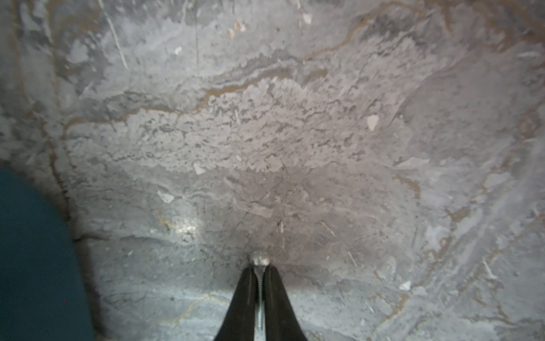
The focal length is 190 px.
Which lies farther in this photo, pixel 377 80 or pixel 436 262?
pixel 436 262

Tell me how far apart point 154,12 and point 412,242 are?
0.489 ft

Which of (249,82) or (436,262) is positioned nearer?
(249,82)

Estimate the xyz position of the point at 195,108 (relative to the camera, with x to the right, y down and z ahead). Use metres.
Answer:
(-0.027, -0.023, 0.078)

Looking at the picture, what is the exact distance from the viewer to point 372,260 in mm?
99

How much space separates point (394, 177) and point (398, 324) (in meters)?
0.085

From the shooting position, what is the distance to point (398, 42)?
7.5cm

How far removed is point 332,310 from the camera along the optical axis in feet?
0.348

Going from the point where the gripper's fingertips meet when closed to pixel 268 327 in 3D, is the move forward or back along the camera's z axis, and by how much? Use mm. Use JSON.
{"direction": "back", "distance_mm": 30}

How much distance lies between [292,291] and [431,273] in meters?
0.076

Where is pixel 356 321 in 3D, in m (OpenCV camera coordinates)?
(0.054, 0.082, 0.109)

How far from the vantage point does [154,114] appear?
78 millimetres

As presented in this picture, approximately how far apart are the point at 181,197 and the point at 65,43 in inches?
2.70

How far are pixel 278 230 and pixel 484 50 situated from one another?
111 millimetres

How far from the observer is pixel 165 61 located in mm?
74

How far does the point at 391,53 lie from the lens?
3.01 inches

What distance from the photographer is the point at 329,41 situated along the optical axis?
0.244ft

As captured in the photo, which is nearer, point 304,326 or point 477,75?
point 477,75

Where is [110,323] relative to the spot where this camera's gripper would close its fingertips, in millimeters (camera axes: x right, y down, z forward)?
(-81, 27, 7)

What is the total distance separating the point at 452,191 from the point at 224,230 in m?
0.111

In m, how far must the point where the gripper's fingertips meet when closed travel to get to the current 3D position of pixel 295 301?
0.026

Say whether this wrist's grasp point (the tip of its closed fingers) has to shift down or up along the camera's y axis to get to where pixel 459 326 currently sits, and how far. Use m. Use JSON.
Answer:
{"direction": "down", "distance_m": 0.036}

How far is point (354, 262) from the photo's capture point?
99 millimetres

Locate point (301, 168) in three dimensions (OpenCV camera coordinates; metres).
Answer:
(0.018, 0.000, 0.086)

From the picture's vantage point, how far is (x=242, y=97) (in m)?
0.078
